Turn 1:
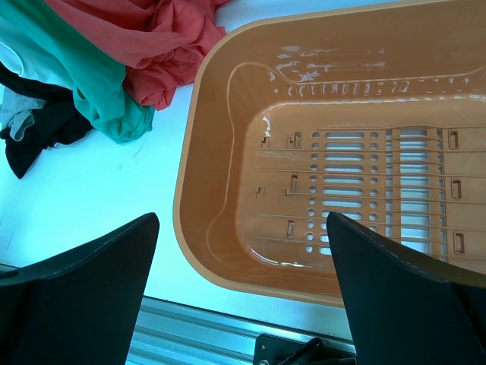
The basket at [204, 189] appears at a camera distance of 33 cm.
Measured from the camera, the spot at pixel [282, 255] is 39 cm away.
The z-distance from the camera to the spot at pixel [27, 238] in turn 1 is 55 cm.
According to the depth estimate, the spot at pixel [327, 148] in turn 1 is 41 cm from the camera.
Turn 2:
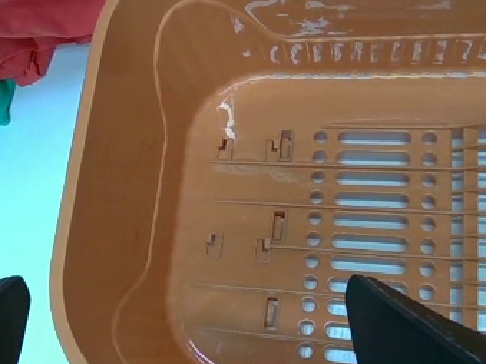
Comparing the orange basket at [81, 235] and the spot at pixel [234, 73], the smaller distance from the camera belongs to the orange basket at [81, 235].
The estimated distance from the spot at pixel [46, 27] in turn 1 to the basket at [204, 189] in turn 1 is 26 cm.
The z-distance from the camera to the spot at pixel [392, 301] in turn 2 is 12 cm.
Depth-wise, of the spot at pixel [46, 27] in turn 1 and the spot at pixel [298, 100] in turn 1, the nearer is the spot at pixel [46, 27] in turn 1.
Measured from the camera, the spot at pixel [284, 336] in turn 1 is 38 cm away.
